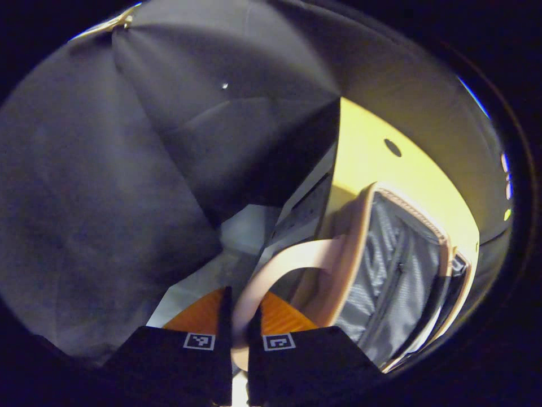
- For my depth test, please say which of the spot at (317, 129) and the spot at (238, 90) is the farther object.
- The spot at (317, 129).
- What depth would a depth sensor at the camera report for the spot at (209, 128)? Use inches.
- 13.9 in.
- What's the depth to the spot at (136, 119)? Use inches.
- 7.4 in.
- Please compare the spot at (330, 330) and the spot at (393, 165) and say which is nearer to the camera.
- The spot at (330, 330).
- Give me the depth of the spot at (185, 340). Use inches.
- 2.0 in.
